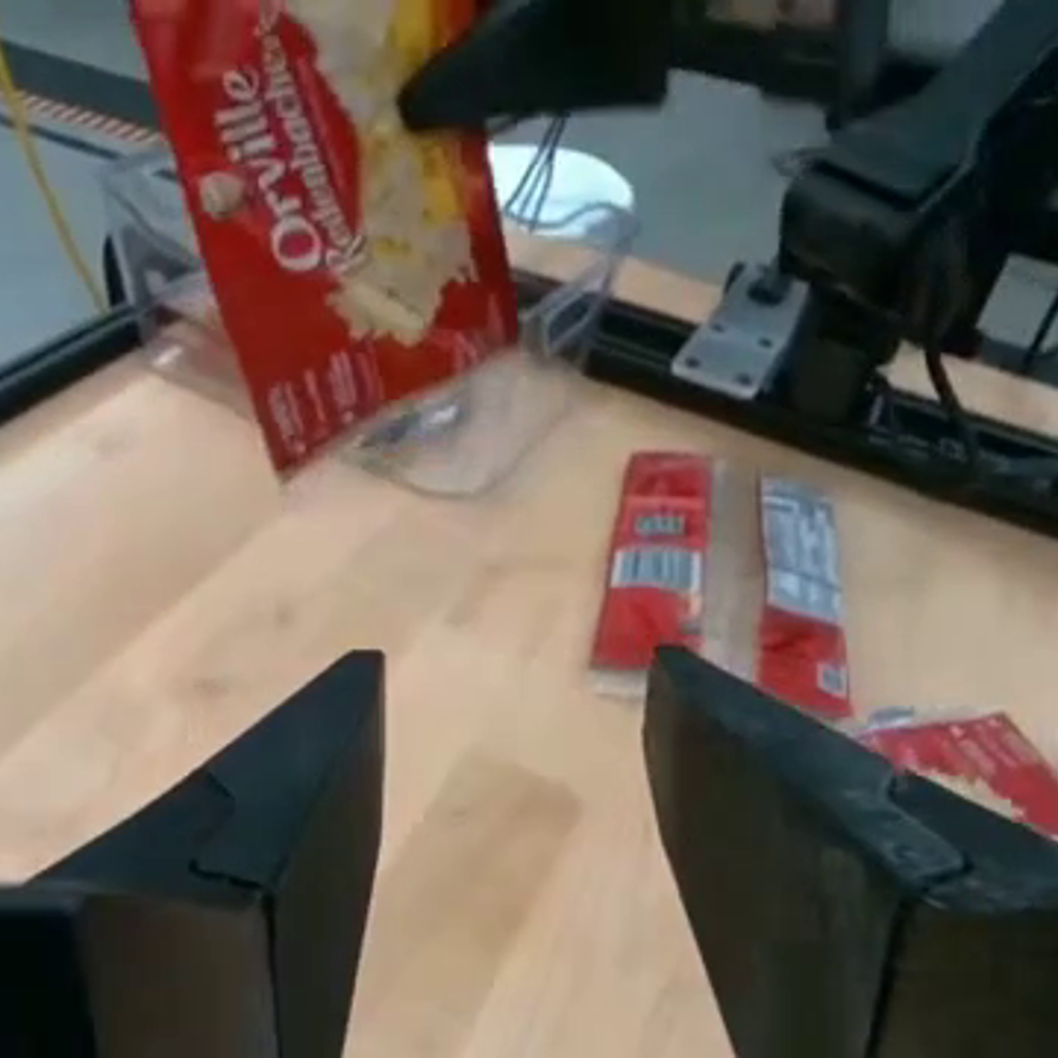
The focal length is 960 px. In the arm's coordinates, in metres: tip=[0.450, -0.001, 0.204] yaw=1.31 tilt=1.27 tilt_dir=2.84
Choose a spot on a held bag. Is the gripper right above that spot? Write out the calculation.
Held bag: pixel (351, 236)
Spot straight below the gripper: below the picture
Gap right in the picture ≈ -0.030 m
Gap up in the picture ≈ 0.188 m
Picture right, in the arm's axes = (cos(yaw), sin(yaw)) = (cos(1.31), sin(1.31)) = (0.258, 0.966)
Picture up, in the arm's axes = (-sin(yaw), cos(yaw)) = (-0.966, 0.258)
Move = gap right × picture right + gap up × picture up = -0.030 × (0.258, 0.966) + 0.188 × (-0.966, 0.258) = (-0.189, 0.020) m
New position = tip + move = (0.450, -0.001) + (-0.189, 0.020) = (0.261, 0.019) m
Distance to move = √((-0.189)² + 0.020²) = 0.190 m
Lined up (within 0.02 m)? 0.190 ≥ 0.02, so no
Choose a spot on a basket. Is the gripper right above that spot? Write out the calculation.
Basket: pixel (483, 427)
Spot straight below the gripper: below the picture
Gap right in the picture ≈ 0.038 m
Gap up in the picture ≈ 0.362 m
Picture right, in the arm's axes = (cos(yaw), sin(yaw)) = (cos(1.31), sin(1.31)) = (0.258, 0.966)
Picture up, in the arm's axes = (-sin(yaw), cos(yaw)) = (-0.966, 0.258)
Move = gap right × picture right + gap up × picture up = 0.038 × (0.258, 0.966) + 0.362 × (-0.966, 0.258) = (-0.340, 0.130) m
New position = tip + move = (0.450, -0.001) + (-0.340, 0.130) = (0.110, 0.129) m
Distance to move = √((-0.340)² + 0.130²) = 0.364 m
Lined up (within 0.02 m)? 0.364 ≥ 0.02, so no
